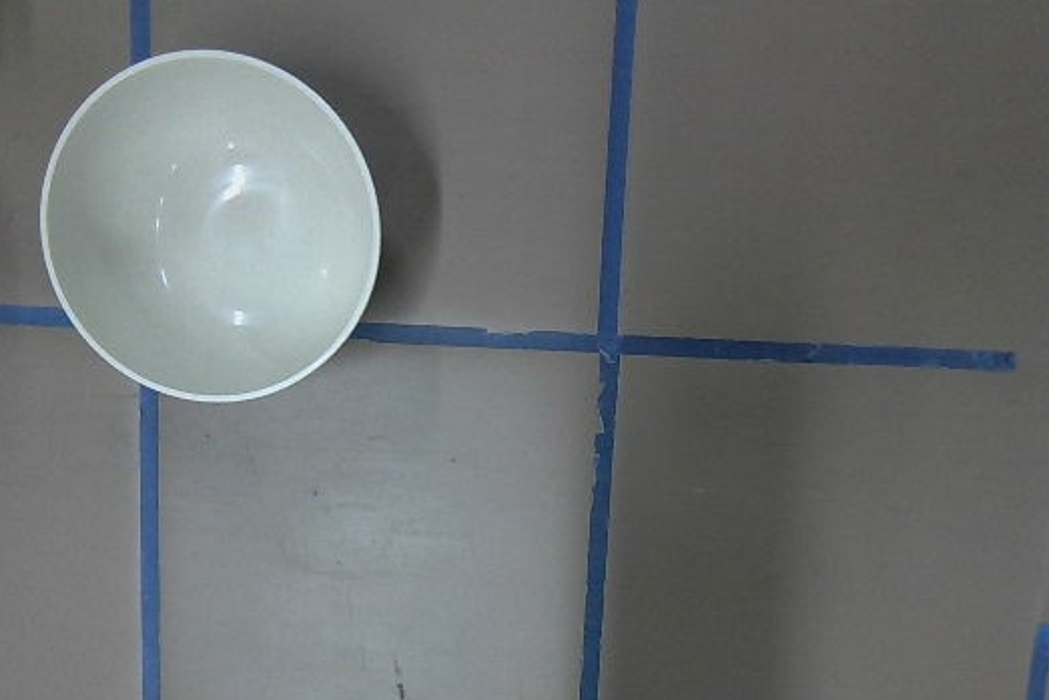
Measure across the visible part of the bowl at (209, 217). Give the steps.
Physical span ≈ 15.1 cm
Edges: (209, 51), (209, 400)
Apparent span = 400 - 51 = 349 px
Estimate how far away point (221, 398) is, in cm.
41.5
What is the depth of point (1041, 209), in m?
0.459
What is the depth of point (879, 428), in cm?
47.9
